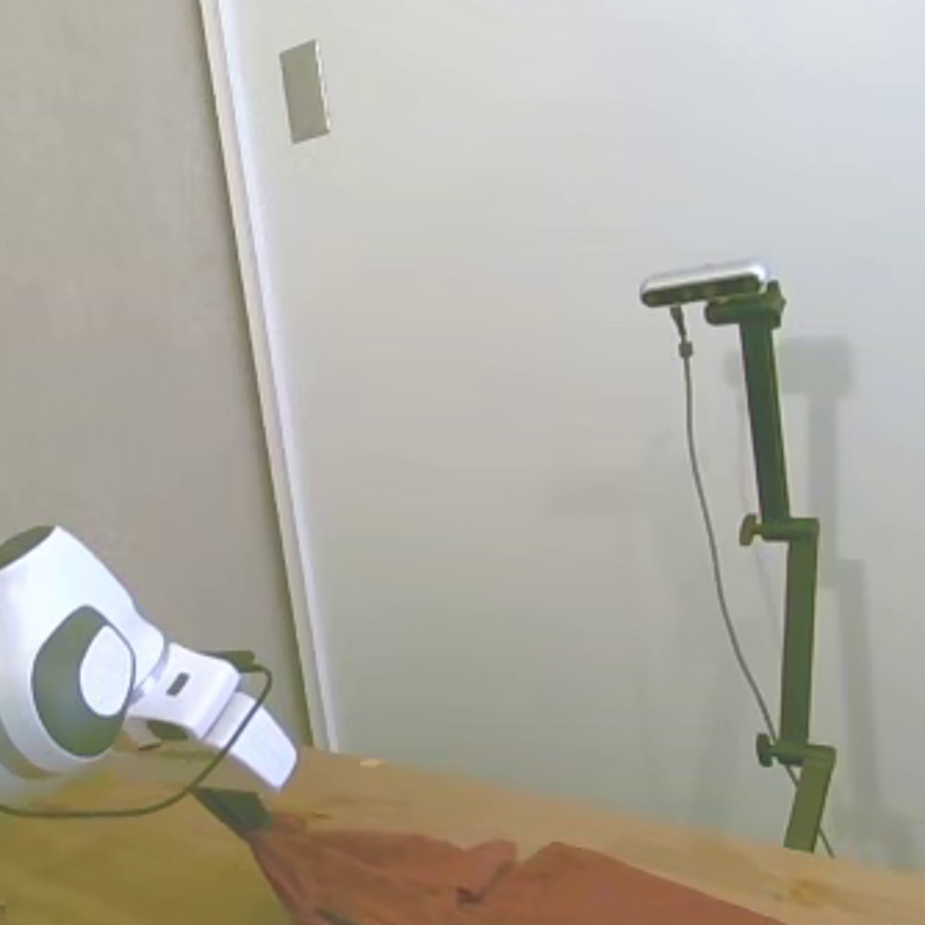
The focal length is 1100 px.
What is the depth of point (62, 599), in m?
0.740
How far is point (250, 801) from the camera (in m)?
0.913
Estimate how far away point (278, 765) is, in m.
0.821
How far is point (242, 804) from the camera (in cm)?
90.4
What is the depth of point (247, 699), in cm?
81.7
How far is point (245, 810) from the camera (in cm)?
90.8
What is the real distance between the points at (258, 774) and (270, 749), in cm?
2.0
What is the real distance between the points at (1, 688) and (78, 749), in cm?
6.2
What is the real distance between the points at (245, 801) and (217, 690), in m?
0.147
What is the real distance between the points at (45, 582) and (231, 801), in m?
0.263
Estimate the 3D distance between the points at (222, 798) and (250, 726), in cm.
12.5
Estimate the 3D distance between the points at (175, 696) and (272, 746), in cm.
8.1
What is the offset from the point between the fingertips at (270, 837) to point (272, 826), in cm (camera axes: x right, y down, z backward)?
0.3, -1.2, 1.0
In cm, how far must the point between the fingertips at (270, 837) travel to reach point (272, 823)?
1.8
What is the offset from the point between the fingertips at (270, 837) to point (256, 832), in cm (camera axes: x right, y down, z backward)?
-1.0, -1.0, 2.6
